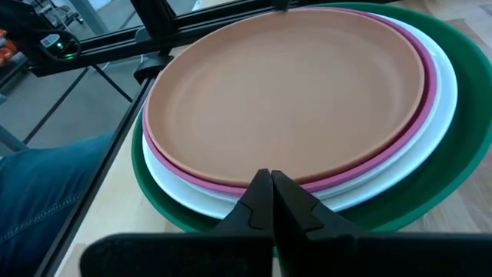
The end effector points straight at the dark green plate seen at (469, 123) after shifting 4.3 in right and 0.7 in up.
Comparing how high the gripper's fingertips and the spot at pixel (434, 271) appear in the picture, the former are higher.
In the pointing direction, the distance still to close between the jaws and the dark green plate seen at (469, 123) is 1.4 in.
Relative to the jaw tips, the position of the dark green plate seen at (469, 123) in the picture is higher.
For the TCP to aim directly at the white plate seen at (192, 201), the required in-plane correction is 1.7 in left and 1.0 in down.
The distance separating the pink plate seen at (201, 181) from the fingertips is 1.8 in.
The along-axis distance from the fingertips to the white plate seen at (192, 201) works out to 0.9 in.
